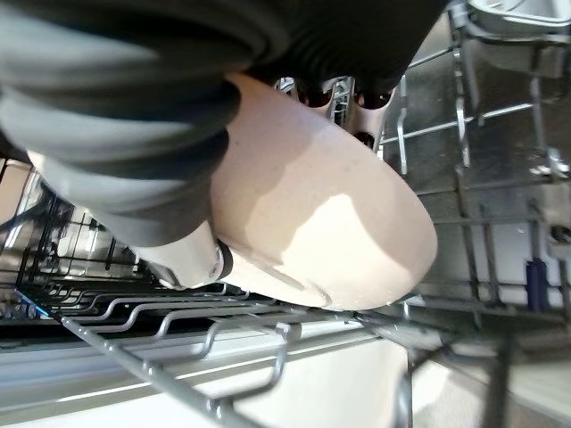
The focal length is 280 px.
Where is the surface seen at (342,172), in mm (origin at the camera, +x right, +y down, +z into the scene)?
(22, -17, 88)

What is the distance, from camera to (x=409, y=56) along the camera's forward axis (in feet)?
0.264

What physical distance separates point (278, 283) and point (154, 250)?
0.058m

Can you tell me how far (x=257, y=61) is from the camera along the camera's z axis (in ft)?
0.207

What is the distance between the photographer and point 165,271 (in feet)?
0.301

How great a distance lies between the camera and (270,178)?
0.088 meters

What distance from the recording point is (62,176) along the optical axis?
58 mm

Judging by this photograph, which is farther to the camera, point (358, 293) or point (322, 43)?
point (358, 293)

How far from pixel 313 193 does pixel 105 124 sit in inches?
2.30

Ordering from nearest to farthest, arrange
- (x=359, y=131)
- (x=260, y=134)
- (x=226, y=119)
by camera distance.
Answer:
(x=226, y=119) → (x=260, y=134) → (x=359, y=131)

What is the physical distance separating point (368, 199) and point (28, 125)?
85mm

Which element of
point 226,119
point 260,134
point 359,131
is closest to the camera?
point 226,119

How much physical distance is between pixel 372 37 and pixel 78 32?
0.064 metres

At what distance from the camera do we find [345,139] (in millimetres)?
86

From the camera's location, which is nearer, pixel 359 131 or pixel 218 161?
pixel 218 161

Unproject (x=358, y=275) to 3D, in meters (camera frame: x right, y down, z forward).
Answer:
(0.031, 0.017, 0.102)

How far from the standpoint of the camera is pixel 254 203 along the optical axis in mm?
89

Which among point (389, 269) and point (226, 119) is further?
point (389, 269)

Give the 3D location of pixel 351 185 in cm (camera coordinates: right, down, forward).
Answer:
(2.5, -1.3, 8.9)

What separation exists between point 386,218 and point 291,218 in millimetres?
32

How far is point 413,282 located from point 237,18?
0.110 m

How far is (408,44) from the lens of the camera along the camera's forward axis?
75mm

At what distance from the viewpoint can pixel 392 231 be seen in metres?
0.097
